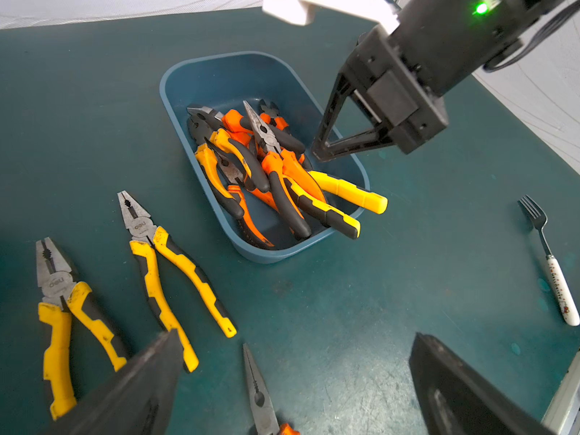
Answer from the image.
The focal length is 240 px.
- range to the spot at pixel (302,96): 0.290m.
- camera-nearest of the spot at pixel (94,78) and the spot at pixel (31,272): The spot at pixel (31,272).
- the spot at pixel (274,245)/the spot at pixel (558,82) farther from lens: The spot at pixel (558,82).
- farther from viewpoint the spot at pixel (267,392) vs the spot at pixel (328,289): The spot at pixel (328,289).
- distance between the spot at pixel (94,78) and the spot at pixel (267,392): 0.406m.
